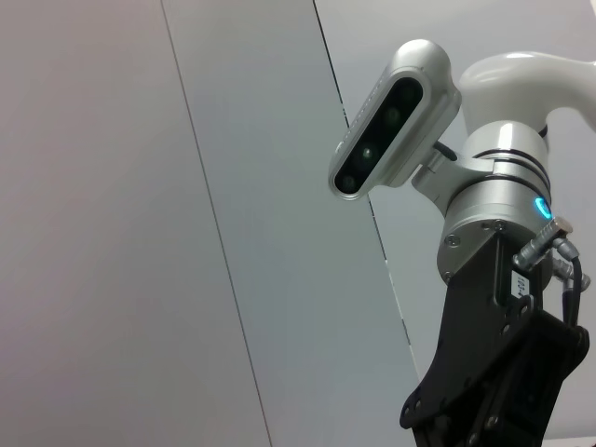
- the surface at x=22, y=199 distance from lens: 20 in
- estimated depth of the surface at x=242, y=304: 27 in
- the surface at x=327, y=218 range from camera: 34 in
- depth at the surface at x=592, y=203: 33 in
- the surface at x=327, y=218 / the surface at x=242, y=304 distance: 10 in
